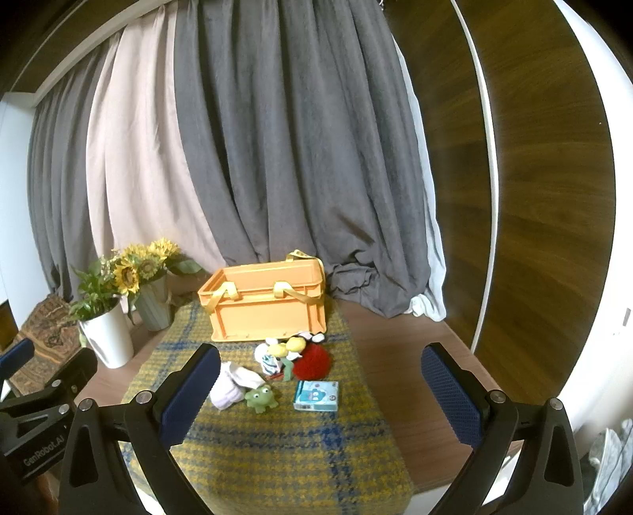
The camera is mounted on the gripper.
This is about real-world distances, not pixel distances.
Euclidean distance pixel (311,322) to pixel (125,277) ... 51.1 cm
which farther pixel (125,277) or pixel (358,264) ... pixel (358,264)
camera proximity pixel (398,407) vs pixel (213,350) ... pixel (213,350)
depth at pixel (225,391) ... 35.0 cm
pixel (135,241) distance from viewpoint ... 63.8 cm
est. distance pixel (213,350) to pixel (398,407) ... 36.0 cm
3D distance between pixel (358,264) and pixel (135,241) ... 74.3 cm
estimated depth of pixel (311,322) ... 56.0 cm
